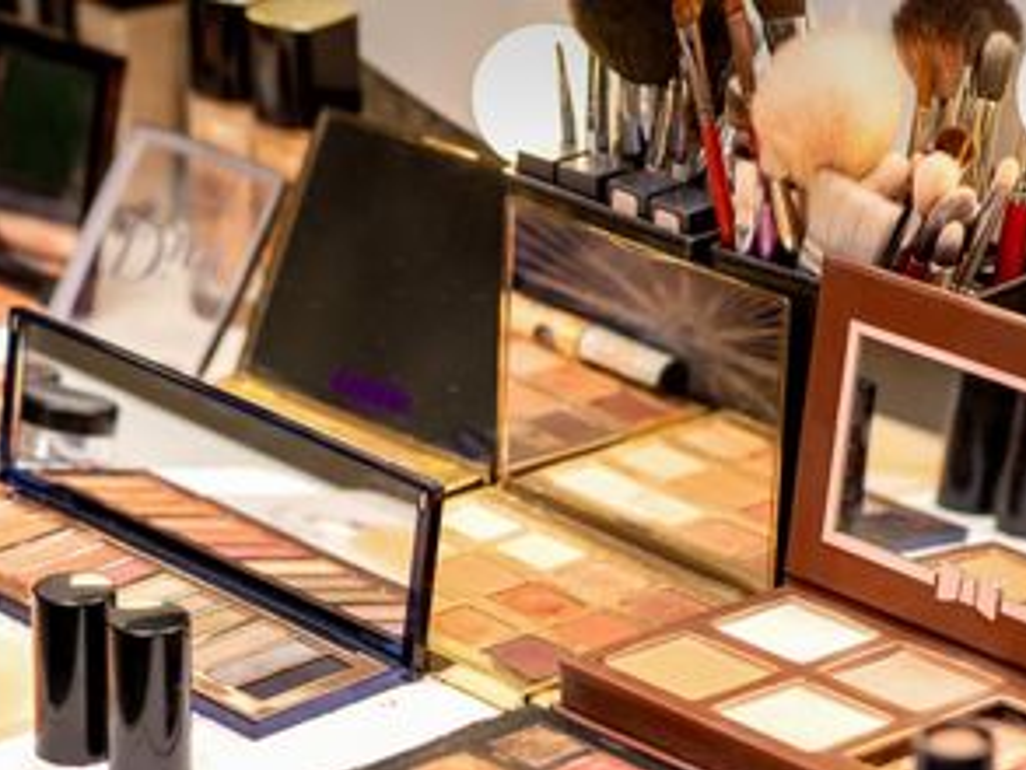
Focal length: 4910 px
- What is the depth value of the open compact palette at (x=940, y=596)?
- about 1.41 m
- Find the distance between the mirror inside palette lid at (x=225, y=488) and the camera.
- about 1.52 m
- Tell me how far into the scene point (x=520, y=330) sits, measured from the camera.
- about 1.54 m
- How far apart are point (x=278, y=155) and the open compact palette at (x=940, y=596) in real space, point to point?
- about 0.36 m
